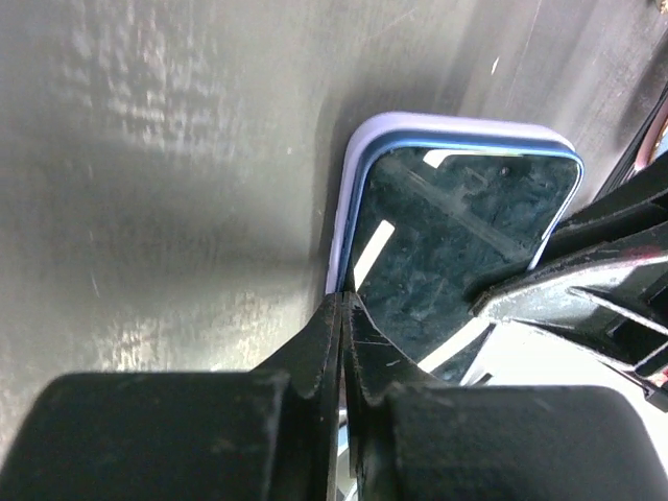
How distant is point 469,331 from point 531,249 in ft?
0.16

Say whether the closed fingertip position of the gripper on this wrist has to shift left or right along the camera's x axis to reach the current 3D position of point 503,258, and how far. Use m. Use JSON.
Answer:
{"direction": "right", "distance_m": 0.061}

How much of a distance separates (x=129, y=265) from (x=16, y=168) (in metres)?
0.03

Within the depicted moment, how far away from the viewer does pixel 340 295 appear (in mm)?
143

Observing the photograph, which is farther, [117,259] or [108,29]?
[117,259]

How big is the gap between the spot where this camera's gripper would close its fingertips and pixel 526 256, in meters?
0.07

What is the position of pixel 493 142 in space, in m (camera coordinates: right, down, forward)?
(0.047, -0.033, 0.125)

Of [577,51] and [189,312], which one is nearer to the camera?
[189,312]

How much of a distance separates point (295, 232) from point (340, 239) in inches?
0.60

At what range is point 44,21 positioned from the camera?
6.2cm

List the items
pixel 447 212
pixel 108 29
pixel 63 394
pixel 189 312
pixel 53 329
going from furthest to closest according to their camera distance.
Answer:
pixel 447 212
pixel 189 312
pixel 53 329
pixel 108 29
pixel 63 394

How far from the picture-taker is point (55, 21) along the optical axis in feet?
0.21

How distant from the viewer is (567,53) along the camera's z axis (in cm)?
21.4

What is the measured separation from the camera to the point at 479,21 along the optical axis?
14.2cm

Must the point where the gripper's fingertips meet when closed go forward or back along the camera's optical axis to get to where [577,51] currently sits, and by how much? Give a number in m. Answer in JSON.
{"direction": "forward", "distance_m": 0.074}

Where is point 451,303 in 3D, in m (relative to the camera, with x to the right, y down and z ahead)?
(0.046, 0.021, 0.168)

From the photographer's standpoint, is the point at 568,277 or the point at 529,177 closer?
the point at 529,177

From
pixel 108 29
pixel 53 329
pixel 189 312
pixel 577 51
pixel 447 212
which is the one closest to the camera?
pixel 108 29

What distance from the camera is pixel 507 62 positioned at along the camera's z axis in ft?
0.57

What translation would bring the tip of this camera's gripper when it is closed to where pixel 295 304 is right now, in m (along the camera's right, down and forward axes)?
(-0.017, 0.001, 0.004)

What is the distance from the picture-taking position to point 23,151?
2.69 inches

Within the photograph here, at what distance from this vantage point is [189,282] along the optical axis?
110 mm

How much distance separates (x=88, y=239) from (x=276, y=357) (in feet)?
0.15

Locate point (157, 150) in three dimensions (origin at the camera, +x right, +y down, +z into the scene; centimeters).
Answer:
(-3.8, -2.1, 8.5)

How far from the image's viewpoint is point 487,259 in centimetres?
15.4

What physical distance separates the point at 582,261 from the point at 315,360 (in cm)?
11.8

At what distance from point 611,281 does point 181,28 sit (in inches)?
6.65
